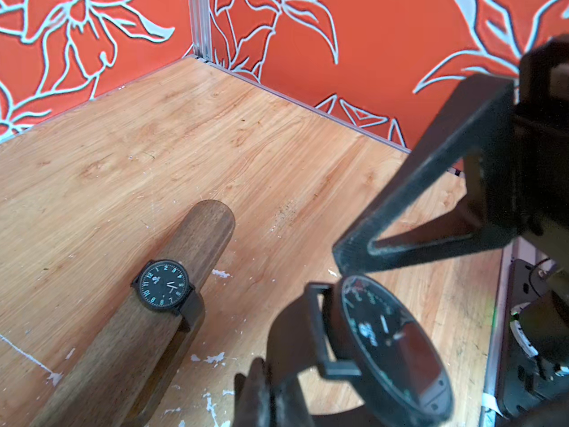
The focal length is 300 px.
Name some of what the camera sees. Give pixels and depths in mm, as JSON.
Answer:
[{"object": "stand", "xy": [134, 345], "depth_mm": 221}]

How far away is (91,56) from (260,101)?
0.307 metres

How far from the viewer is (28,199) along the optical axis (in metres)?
0.361

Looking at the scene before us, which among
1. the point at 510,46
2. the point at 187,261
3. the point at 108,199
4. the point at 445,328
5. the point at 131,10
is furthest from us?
the point at 131,10

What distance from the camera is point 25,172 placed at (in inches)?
15.19

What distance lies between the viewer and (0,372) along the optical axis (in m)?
0.256

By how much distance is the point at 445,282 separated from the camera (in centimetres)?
38.9

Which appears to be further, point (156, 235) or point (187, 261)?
point (156, 235)

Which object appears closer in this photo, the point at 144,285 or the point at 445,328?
the point at 144,285

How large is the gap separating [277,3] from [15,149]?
489 mm

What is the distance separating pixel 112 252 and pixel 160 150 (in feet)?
0.559

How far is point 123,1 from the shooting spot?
513mm

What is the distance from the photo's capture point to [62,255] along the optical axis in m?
0.326

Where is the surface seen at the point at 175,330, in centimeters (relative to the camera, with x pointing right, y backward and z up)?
(-8.9, -24.5, -8.9)

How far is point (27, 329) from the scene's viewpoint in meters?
0.278

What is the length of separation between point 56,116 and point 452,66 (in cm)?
62.8

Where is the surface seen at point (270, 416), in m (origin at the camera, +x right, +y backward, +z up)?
(-0.004, -0.074, -0.045)

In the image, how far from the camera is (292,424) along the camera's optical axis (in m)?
0.069
